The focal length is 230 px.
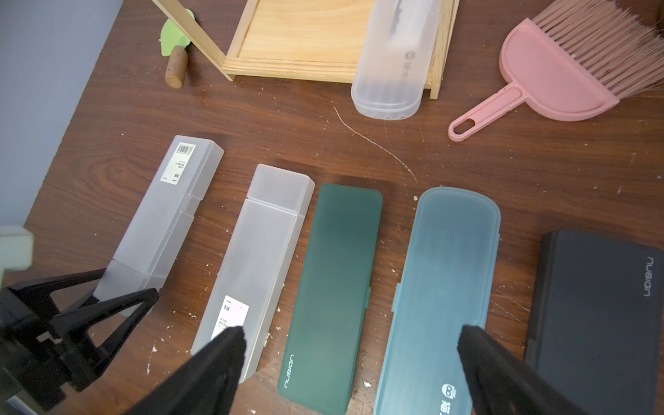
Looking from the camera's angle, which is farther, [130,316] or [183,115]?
[183,115]

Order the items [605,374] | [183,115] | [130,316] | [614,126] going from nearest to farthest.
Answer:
[605,374] → [614,126] → [130,316] → [183,115]

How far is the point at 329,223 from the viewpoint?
250mm

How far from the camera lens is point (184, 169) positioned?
0.32 meters

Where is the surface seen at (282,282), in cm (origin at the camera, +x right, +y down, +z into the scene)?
(-6.7, 7.9, 26.7)

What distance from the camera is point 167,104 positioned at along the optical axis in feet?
1.33

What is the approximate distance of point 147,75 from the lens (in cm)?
44.3

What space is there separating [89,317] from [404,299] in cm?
29.3

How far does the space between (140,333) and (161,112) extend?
0.33 meters

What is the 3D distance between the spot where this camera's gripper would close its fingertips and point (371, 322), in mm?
158

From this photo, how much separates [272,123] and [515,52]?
305 mm

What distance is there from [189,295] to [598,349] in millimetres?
409

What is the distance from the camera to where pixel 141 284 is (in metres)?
0.28

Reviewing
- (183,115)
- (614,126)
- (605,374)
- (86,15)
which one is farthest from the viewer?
(86,15)

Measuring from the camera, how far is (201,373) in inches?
2.80

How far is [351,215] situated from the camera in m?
0.25

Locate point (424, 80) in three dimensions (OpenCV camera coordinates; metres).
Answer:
(0.088, -0.124, 0.243)

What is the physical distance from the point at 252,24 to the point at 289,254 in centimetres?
34.9

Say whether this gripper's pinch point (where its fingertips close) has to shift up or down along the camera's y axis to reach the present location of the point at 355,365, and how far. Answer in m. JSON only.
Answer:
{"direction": "down", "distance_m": 0.086}

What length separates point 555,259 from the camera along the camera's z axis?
193 millimetres

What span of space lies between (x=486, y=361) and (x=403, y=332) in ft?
0.49

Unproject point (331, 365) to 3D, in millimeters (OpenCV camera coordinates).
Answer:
(-8, 136, 216)

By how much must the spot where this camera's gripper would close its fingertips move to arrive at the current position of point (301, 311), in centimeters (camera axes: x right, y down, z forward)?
(-3.9, 4.7, 14.0)

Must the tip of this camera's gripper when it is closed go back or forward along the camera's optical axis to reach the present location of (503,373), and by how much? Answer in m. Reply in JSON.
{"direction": "back", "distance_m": 0.025}

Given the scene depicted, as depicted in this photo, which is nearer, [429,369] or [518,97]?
[429,369]

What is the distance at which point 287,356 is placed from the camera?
0.746 feet

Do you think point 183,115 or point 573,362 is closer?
point 573,362
